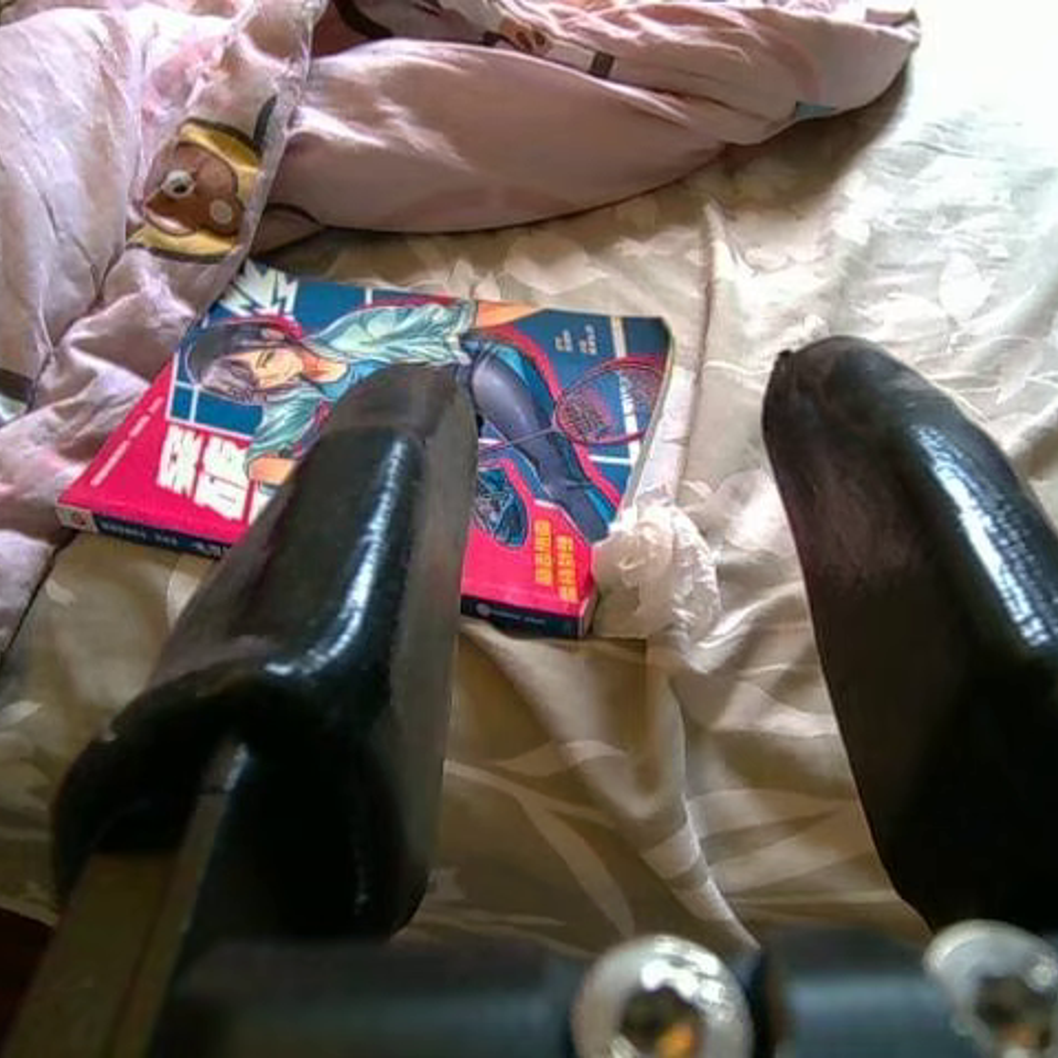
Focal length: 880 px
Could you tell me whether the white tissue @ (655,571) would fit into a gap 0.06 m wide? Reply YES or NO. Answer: YES
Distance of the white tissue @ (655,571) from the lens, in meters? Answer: about 0.270 m
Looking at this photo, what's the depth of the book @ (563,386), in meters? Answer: about 0.324 m
